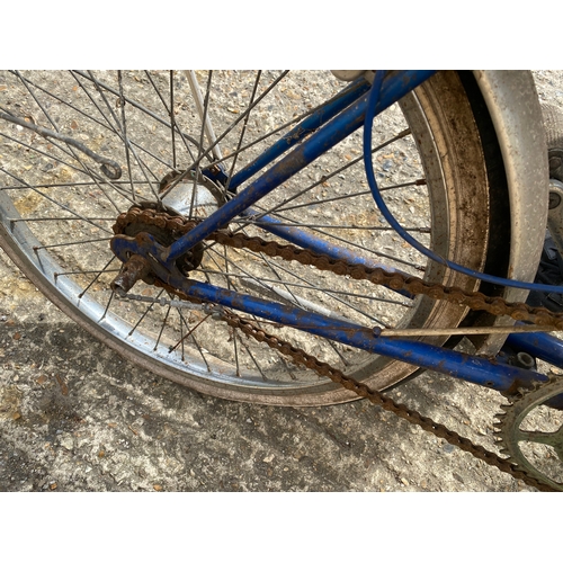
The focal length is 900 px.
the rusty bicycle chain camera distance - 71.9 cm
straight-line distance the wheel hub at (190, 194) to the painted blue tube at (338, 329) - 17.9 cm
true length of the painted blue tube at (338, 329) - 37.5 cm
